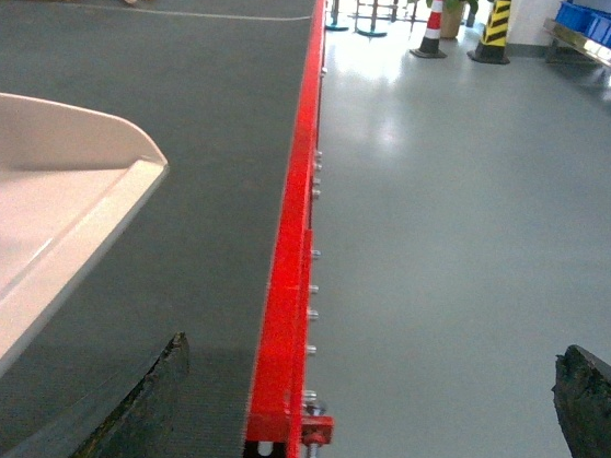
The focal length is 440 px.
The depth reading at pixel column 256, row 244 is 0.47 metres.
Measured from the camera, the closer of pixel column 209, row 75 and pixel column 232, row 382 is pixel column 232, row 382.
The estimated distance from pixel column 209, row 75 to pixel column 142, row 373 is 0.89 metres.
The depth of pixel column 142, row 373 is 0.08 metres.
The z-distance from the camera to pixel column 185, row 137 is 0.68 metres.
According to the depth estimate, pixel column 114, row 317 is 0.38 metres from the camera.
